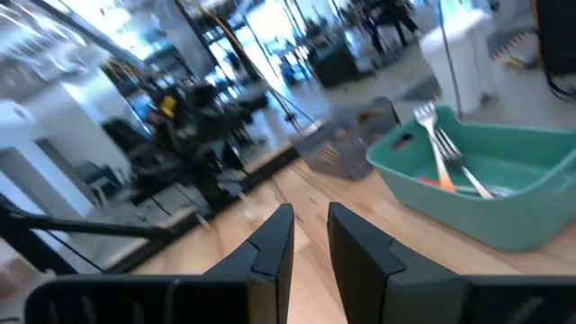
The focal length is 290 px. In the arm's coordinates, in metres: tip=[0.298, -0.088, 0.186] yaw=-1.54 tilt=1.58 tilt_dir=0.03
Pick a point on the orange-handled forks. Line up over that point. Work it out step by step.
Orange-handled forks: pixel (442, 148)
Spot straight below the gripper: below the image
Gap right in the image ≈ 0.152 m
Gap up in the image ≈ 0.289 m
Image right, in the arm's axes = (cos(yaw), sin(yaw)) = (cos(-1.54), sin(-1.54)) = (0.031, -1.000)
Image up, in the arm's axes = (-sin(yaw), cos(yaw)) = (1.000, 0.031)
Move = gap right × image right + gap up × image up = 0.152 × (0.031, -1.000) + 0.289 × (1.000, 0.031) = (0.294, -0.143) m
New position = tip + move = (0.298, -0.088) + (0.294, -0.143) = (0.592, -0.231) m
Distance to move = √(0.294² + (-0.143)²) = 0.327 m
Lined up before moving (within 0.02 m)? 0.327 ≥ 0.02, so no
